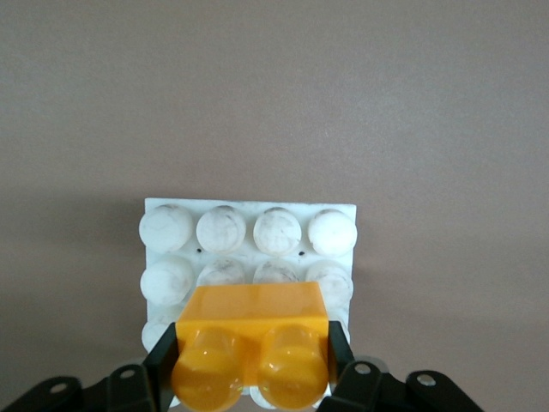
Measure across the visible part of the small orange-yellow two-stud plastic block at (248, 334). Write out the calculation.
Actual size ≈ 4.4 cm
Opposite edges: (248, 284), (250, 385)
Size in pixels = √((250 − 248)² + (385 − 284)²) = 101 px
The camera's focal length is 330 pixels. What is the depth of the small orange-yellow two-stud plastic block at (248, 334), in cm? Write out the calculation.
Depth = focal length × actual size ÷ size in pixels = 330 × 4.4 ÷ 101 = 14.4 cm
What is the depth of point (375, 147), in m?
0.194
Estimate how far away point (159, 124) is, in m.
0.191
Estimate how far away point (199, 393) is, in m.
0.119
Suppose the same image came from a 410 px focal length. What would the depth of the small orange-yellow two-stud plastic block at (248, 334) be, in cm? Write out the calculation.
Depth = focal length × actual size ÷ size in pixels = 410 × 4.4 ÷ 101 = 17.9 cm
